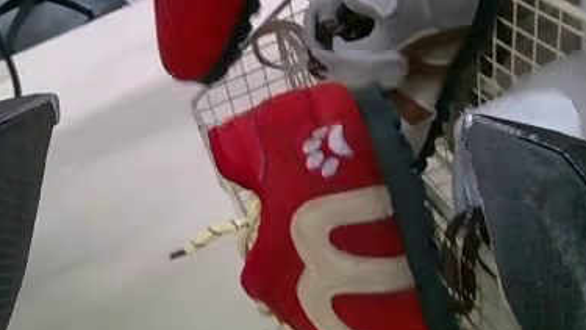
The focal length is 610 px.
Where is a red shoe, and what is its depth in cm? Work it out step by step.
Location: (327, 268)
Edges: (244, 287), (400, 236)
Apparent size = √((400 − 244)² + (287 − 236)²) = 164 px
True size ≈ 5.8 cm
Depth = focal length × true size / apparent size = 610 × 5.8 / 164 = 21.6 cm
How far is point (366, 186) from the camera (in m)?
0.201
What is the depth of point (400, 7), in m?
0.251
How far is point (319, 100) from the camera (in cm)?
21.5
